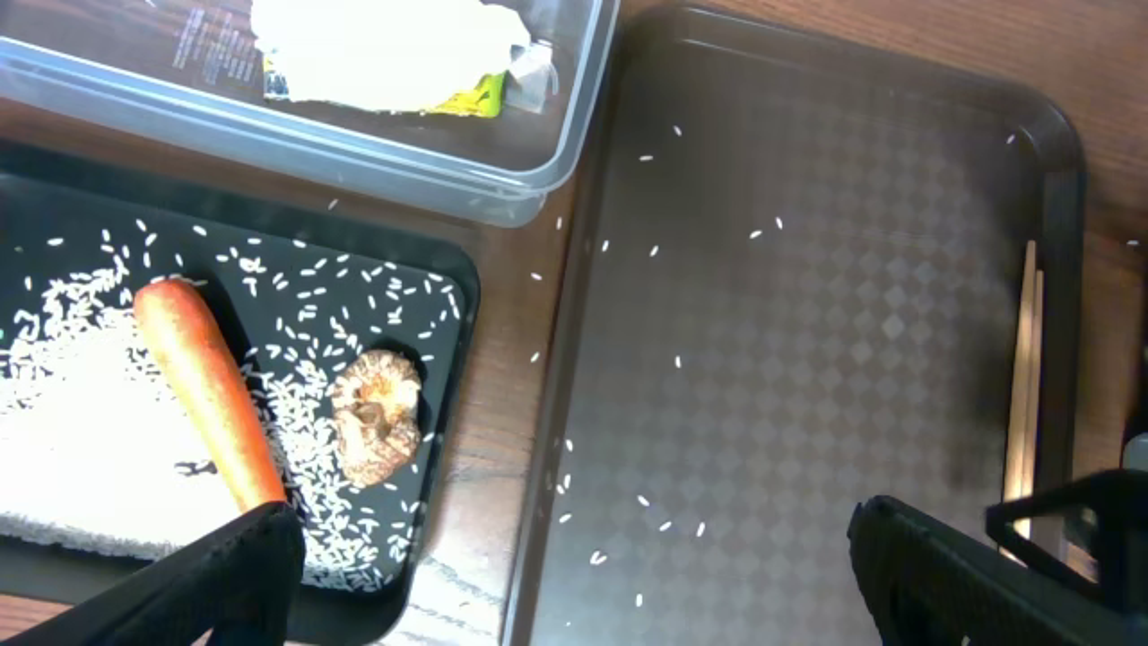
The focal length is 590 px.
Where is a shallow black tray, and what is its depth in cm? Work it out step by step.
Location: (894, 162)
Edge pixels: (558, 318), (1073, 408)
Size in the image = sqrt((1073 - 558)^2 + (408 - 318)^2) = 523 px
Physical size ≈ 30.0 cm
Distance = focal length * physical size / size in the image = 590 * 30.0 / 523 = 33.8 cm
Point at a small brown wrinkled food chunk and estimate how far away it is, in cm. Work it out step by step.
Location: (377, 384)
Edge pixels: (376, 350), (376, 481)
Size in the image = 481 - 350 = 131 px
Physical size ≈ 6.2 cm
Distance = focal length * physical size / size in the image = 590 * 6.2 / 131 = 27.9 cm
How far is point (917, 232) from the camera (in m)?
0.34
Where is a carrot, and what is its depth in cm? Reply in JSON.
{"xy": [176, 323], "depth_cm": 26.6}
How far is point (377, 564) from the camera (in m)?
0.29
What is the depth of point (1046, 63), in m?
0.37
